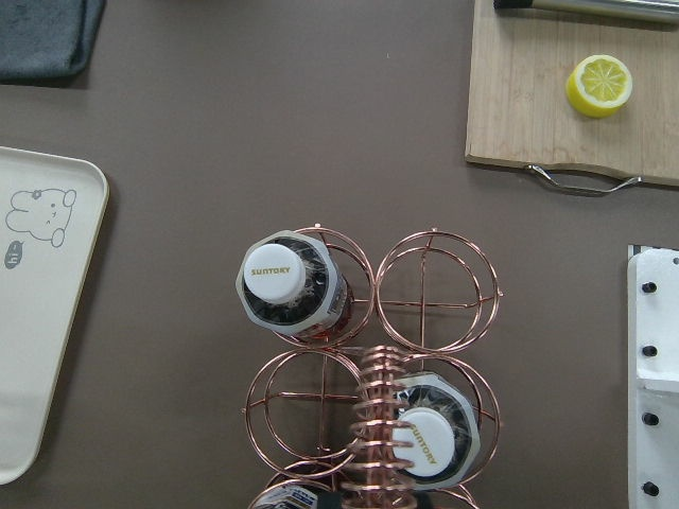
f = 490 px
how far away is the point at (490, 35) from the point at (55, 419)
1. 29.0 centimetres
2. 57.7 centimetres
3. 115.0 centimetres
2

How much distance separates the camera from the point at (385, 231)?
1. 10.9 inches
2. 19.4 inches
2

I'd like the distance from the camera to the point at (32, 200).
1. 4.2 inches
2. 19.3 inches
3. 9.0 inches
2

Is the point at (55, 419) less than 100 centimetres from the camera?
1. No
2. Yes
2

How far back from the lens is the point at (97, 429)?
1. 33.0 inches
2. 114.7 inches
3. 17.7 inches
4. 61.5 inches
3

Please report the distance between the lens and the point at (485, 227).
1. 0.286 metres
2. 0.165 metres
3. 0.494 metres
3

